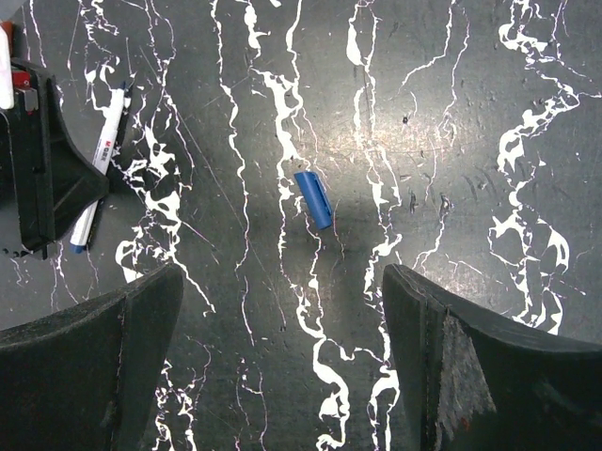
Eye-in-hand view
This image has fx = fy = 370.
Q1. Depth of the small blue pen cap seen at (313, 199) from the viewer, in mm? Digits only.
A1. 256

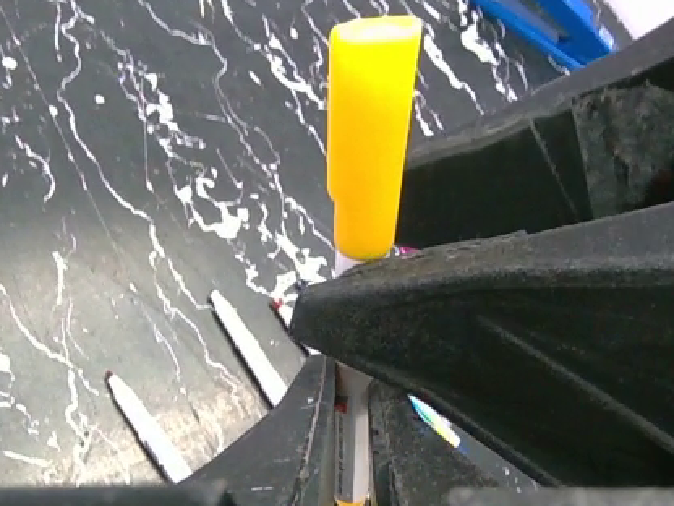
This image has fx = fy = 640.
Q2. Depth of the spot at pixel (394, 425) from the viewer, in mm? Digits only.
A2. 102

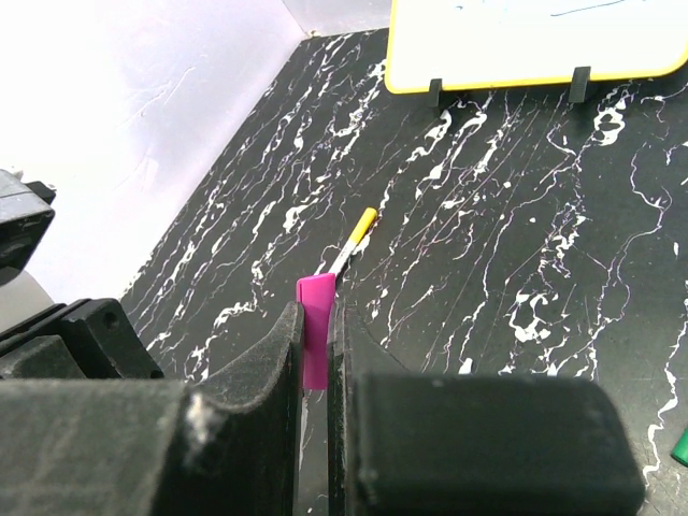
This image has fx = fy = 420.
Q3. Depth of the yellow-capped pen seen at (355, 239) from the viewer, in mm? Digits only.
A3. 448

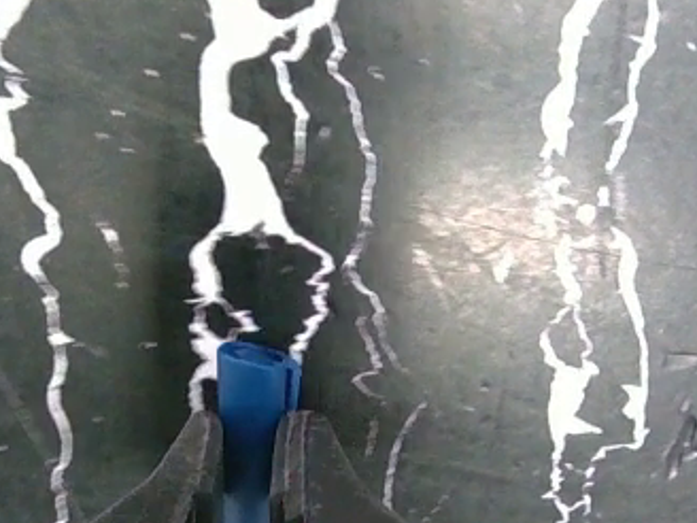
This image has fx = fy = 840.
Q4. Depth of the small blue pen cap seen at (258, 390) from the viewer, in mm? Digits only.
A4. 136

